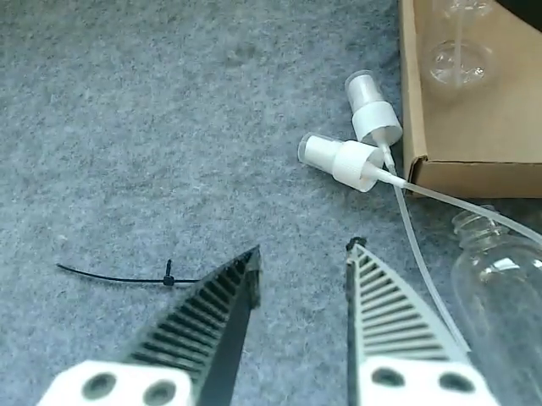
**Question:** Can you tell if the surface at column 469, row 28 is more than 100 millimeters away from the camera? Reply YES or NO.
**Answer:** YES

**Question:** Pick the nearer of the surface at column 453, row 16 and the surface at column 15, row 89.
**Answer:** That's the surface at column 453, row 16.

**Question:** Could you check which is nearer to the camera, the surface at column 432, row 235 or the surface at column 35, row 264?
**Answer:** That's the surface at column 432, row 235.

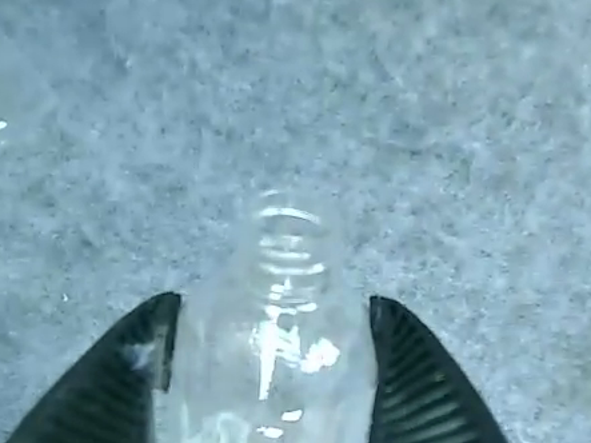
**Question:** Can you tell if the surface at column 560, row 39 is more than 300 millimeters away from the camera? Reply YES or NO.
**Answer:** NO

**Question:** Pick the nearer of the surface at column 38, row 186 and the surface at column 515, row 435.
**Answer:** That's the surface at column 38, row 186.

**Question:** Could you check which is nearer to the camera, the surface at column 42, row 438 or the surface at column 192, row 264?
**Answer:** That's the surface at column 42, row 438.

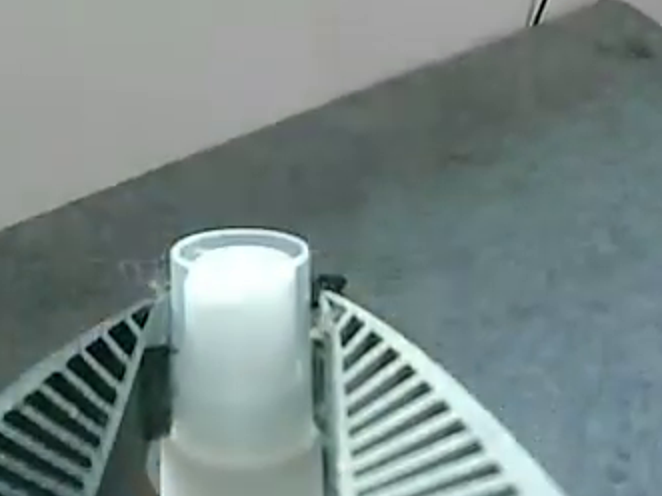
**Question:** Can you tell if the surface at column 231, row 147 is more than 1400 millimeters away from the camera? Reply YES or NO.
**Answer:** NO

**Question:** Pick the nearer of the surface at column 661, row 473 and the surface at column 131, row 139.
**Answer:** That's the surface at column 661, row 473.

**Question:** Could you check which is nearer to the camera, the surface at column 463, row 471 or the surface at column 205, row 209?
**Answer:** That's the surface at column 463, row 471.

